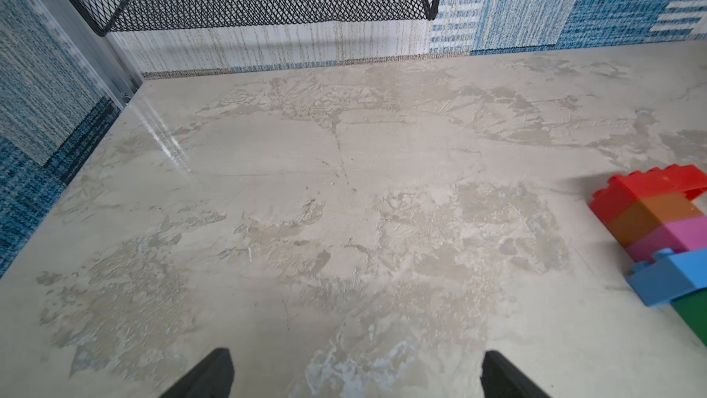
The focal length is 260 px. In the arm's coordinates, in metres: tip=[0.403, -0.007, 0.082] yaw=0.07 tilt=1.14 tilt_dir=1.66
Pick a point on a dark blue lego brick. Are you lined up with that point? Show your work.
Dark blue lego brick: pixel (667, 283)
Spot straight below the gripper: (364, 387)
Offset right in the picture ≈ 0.181 m
Offset up in the picture ≈ 0.045 m
Picture right, in the arm's axes = (cos(yaw), sin(yaw)) = (cos(0.07), sin(0.07)) = (0.998, 0.070)
Picture up, in the arm's axes = (-sin(yaw), cos(yaw)) = (-0.070, 0.998)
Move = offset right × picture right + offset up × picture up = 0.181 × (0.998, 0.070) + 0.045 × (-0.070, 0.998) = (0.177, 0.058) m
New position = tip + move = (0.403, -0.007) + (0.177, 0.058) = (0.580, 0.051) m
Distance to move = √(0.177² + 0.058²) = 0.186 m
Lined up (within 0.02 m)? 0.186 ≥ 0.02, so no
